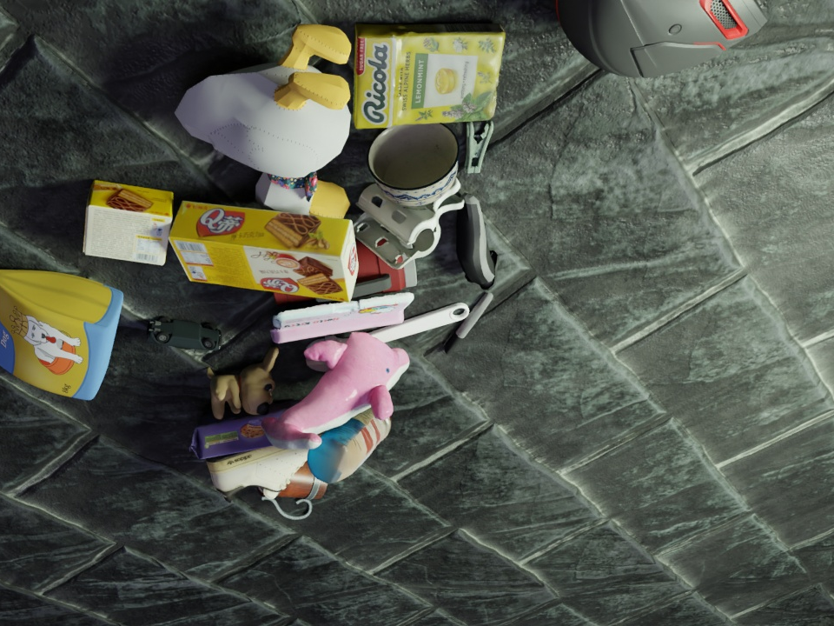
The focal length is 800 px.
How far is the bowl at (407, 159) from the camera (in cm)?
101.2
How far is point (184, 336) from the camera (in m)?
1.187
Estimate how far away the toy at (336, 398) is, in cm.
121.8
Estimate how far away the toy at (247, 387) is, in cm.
126.8
